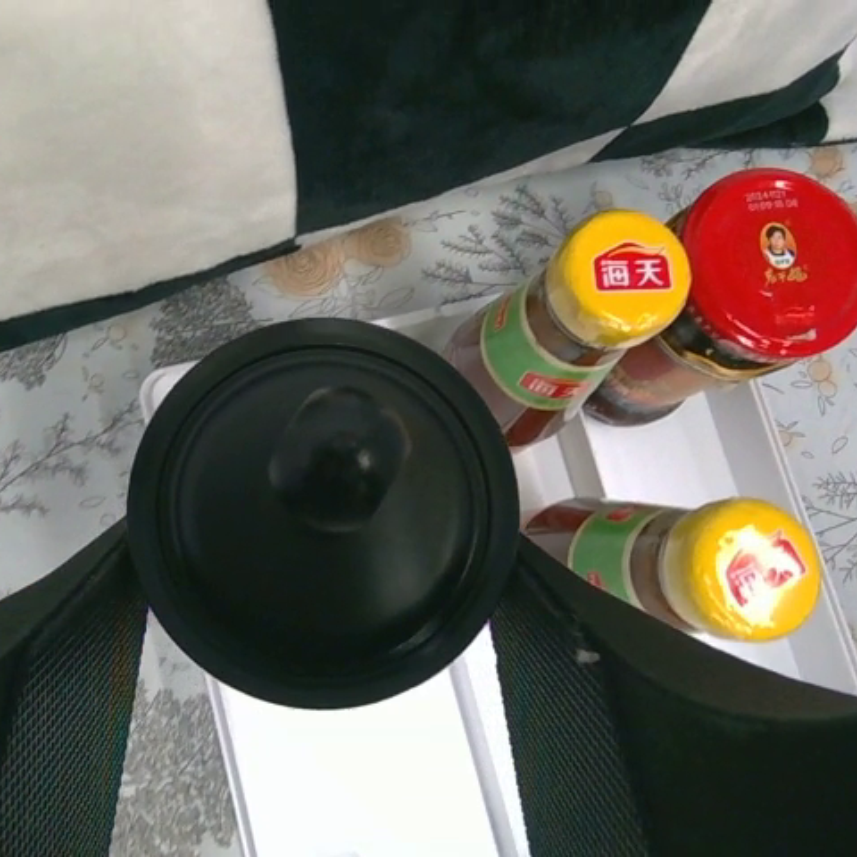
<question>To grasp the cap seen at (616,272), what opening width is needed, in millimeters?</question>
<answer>Somewhere near 33 millimeters.</answer>
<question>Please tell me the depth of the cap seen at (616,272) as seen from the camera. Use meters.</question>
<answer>About 0.184 meters from the camera.</answer>
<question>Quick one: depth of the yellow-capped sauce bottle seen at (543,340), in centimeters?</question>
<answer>Somewhere near 21.0 centimeters.</answer>
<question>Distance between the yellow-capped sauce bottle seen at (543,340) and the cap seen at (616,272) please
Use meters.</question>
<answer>approx 0.031 meters</answer>
